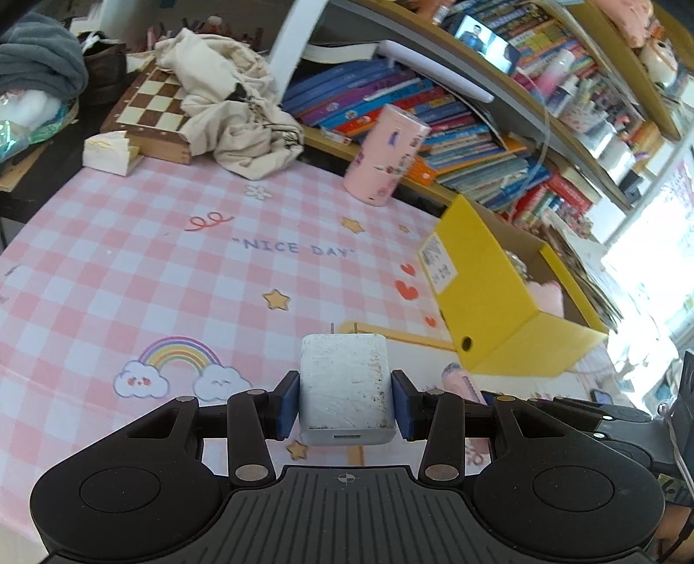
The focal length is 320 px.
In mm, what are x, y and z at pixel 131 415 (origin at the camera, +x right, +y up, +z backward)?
(-148, -79, -175)

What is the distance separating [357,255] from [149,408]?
305 mm

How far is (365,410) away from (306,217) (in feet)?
1.115

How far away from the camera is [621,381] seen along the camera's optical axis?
0.516 meters

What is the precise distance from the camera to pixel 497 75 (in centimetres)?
43.9

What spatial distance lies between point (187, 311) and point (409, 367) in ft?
0.726

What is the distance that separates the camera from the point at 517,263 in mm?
448

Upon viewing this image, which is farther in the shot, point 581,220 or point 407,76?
point 581,220

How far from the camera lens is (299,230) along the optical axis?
0.396 metres

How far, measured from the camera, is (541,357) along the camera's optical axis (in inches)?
14.48

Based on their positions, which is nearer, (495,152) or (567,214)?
(495,152)

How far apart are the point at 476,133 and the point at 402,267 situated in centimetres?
39.5

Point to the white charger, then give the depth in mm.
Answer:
(346, 386), 134 mm

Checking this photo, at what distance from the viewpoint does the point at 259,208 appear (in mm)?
391

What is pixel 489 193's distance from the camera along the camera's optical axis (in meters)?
0.706

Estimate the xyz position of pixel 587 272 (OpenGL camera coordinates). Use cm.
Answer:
(49.9, 5.7, -54.3)

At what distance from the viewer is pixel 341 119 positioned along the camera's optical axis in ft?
1.845

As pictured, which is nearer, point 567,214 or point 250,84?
point 250,84
